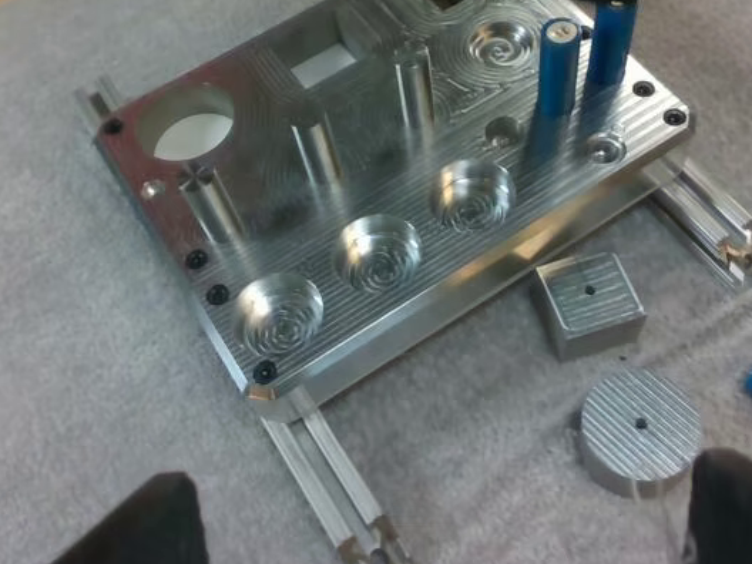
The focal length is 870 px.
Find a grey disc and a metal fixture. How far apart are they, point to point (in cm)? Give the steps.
Grey disc: pixel (641, 422), depth ≈ 37.1 cm
Metal fixture: pixel (590, 311), depth ≈ 39.8 cm
Gap in the image plane ≈ 4.8 cm
Depth gap = 39.8 - 37.1 = 2.7 cm
Distance = √(gap in the image plane² + depth gap²) = √(4.8² + 2.7²) = 5.5 cm
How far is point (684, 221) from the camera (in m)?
0.431
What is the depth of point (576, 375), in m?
0.413
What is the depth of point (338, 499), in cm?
37.4
